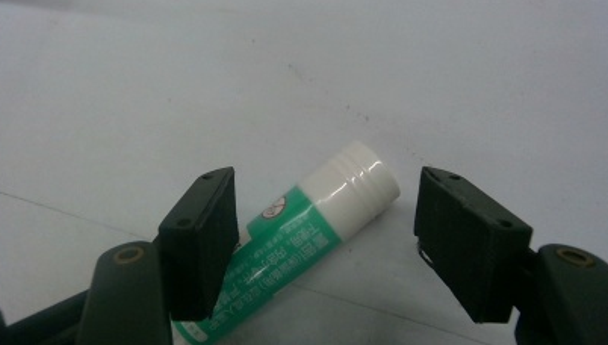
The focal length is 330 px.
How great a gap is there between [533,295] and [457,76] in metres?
0.097

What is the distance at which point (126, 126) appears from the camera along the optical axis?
5.76 inches

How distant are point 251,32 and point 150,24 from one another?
5.2cm

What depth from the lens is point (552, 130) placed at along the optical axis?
0.126 metres

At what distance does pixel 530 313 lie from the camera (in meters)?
0.064

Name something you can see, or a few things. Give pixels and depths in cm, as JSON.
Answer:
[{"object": "glue stick", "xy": [295, 244], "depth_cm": 10.3}]

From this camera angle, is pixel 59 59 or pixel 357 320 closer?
pixel 357 320

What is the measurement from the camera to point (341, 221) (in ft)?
0.344

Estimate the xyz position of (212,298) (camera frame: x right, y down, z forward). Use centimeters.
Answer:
(-2.1, 2.8, 7.4)

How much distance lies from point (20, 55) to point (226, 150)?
0.123 metres

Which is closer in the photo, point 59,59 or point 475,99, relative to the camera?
point 475,99

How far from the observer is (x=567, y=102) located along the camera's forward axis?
5.04 inches

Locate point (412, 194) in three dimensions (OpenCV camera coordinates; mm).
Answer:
(41, 8, 126)

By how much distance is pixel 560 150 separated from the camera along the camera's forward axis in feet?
0.408

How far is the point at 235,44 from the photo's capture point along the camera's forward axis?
14.9cm

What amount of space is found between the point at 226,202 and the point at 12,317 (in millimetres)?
121

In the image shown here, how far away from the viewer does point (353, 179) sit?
105mm

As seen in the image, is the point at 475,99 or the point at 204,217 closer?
the point at 204,217
